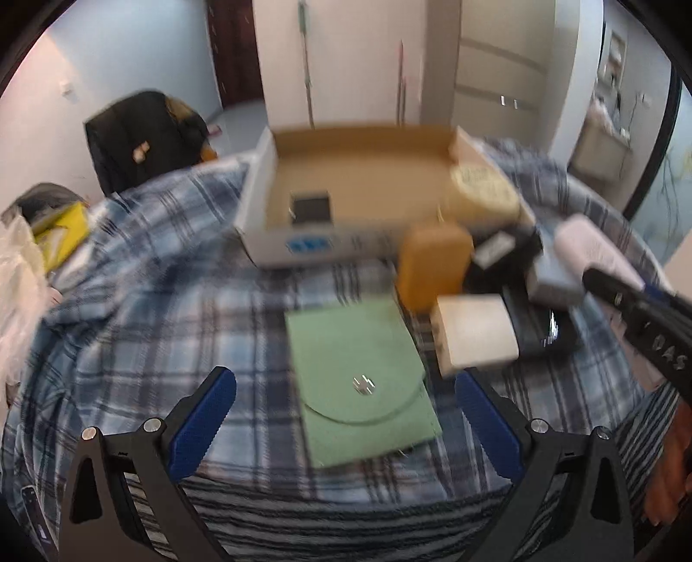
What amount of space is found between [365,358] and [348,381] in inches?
0.67

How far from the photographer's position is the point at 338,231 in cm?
17.2

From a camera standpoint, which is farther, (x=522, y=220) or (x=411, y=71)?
(x=411, y=71)

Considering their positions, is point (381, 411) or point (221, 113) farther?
point (221, 113)

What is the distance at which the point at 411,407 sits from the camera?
130mm

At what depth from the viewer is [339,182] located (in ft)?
0.855

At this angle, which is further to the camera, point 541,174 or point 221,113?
point 221,113

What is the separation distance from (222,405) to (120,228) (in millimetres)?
286

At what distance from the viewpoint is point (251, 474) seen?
11.1 centimetres

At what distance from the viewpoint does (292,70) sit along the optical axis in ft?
3.557

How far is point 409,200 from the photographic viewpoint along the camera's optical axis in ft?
0.806

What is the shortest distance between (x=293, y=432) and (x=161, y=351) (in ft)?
0.383

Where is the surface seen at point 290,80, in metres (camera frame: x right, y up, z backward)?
(-0.314, 1.203, -1.132)

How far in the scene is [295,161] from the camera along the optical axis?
285mm

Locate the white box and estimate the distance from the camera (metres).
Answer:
[474,331], 0.143 metres

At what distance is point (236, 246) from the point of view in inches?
8.58

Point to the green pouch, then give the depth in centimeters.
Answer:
(359, 372), 14.0 centimeters

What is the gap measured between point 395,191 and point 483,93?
1164 millimetres

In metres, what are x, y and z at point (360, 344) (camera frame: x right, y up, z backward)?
(0.009, -0.030, -0.151)
